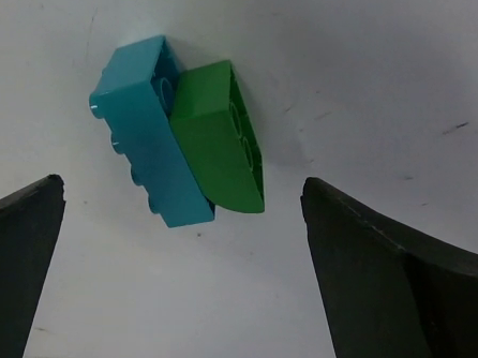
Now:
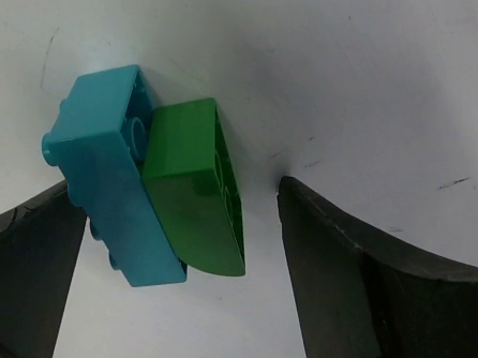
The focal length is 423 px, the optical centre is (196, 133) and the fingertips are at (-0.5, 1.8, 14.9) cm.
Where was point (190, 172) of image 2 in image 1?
[208, 114]
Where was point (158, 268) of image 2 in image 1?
[190, 209]
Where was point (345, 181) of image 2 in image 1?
[353, 131]
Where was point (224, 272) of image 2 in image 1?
[246, 210]
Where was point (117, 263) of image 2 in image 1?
[155, 206]
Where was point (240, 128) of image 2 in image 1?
[255, 86]
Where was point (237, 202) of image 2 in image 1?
[257, 154]
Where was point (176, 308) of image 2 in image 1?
[211, 261]
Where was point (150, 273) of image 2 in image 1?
[184, 214]
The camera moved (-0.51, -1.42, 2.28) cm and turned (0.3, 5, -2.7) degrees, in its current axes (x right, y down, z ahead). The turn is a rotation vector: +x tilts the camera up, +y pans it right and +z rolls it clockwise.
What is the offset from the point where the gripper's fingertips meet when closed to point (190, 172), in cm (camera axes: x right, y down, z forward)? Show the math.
Match in image 1: (208, 114)
Lens distortion: small
Without the rotation = (208, 114) rotated by (-0.3, -5, 2.7) degrees = (172, 116)
Parallax in y = 116 - 172 = -56 px
Pixels from centre = 116 - 133 = -17 px
Depth = (focal length · move down - pixels from centre · move ahead) / parallax = (423 · (-1.42) - (-17) · 2.28) / (-56) = (-600.66 - (-38.76)) / (-56) = -561.9 / (-56) = 10.0 cm
Right of the camera = (x - centre x) · depth / focal length = (190 - 196) · 10.0 / 423 = -0.1 cm
Down from the camera = (y - centre y) · depth / focal length = (172 - 133) · 10.0 / 423 = 0.9 cm
Offset = (right, down, depth) - fingertips = (-0.1, 0.9, 10.0) - (-0.5, 1.8, 14.9) = (0.4, -0.9, -4.9) cm
Would closing now pinch that exact spot? no
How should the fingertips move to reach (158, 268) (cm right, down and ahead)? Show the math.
Match in image 1: (190, 209)
Lens distortion: small
Without the rotation = (190, 209) rotated by (-0.3, -5, 2.7) degrees = (149, 210)
Parallax in y = 210 - 268 = -58 px
Pixels from centre = 210 - 133 = 77 px
Depth = (focal length · move down - pixels from centre · move ahead) / parallax = (423 · (-1.42) - 77 · 2.28) / (-58) = (-600.66 - 175.56) / (-58) = -776.22 / (-58) = 13.4 cm
Right of the camera = (x - centre x) · depth / focal length = (158 - 196) · 13.4 / 423 = -1.2 cm
Down from the camera = (y - centre y) · depth / focal length = (268 - 133) · 13.4 / 423 = 4.3 cm
Offset = (right, down, depth) - fingertips = (-1.2, 4.3, 13.4) - (-0.5, 1.8, 14.9) = (-0.7, 2.5, -1.5) cm
Would closing now pinch that exact spot? maybe
